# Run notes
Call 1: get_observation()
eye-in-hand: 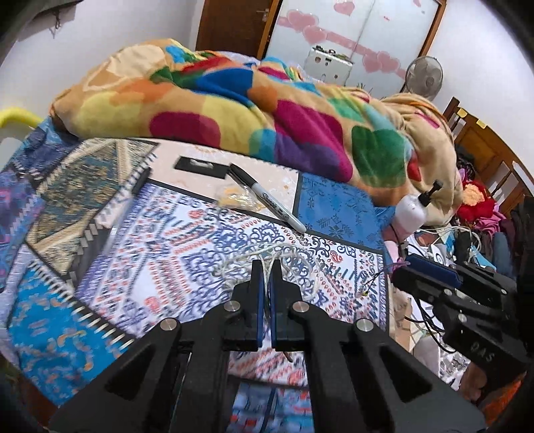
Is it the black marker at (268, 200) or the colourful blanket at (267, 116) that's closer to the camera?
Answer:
The black marker, I think.
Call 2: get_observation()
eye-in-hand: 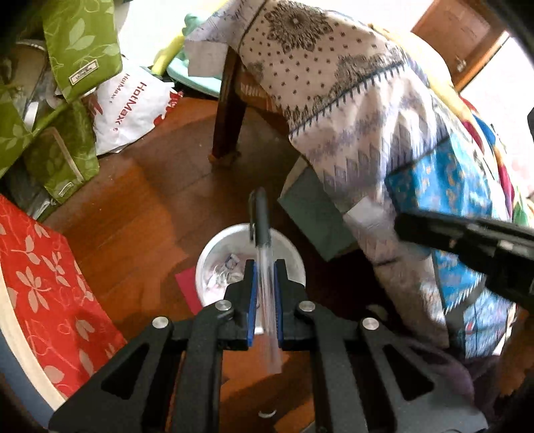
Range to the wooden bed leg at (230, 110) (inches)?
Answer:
Maybe 16.8 inches.
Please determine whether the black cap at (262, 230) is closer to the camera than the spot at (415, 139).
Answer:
Yes
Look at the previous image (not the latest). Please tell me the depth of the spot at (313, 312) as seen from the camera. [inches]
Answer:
Roughly 3.0 inches from the viewpoint.
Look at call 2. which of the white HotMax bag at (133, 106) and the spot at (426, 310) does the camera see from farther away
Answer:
The white HotMax bag at (133, 106) is the farther one.
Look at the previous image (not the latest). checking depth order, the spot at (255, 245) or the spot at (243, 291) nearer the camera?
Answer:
That would be the spot at (243, 291).
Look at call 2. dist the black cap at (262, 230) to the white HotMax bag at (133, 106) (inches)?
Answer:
Somewhere around 23.9 inches.
